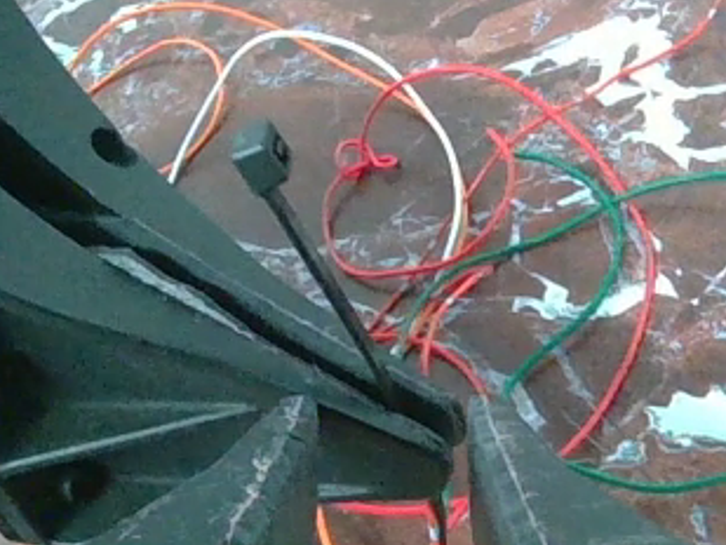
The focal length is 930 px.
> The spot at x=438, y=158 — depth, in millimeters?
291 millimeters
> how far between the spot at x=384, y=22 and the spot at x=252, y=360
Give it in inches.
9.0 inches
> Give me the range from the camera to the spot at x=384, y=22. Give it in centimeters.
34.7 centimeters
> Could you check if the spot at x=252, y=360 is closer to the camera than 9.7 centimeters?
no
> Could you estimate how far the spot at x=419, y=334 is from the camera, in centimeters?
25.2 centimeters
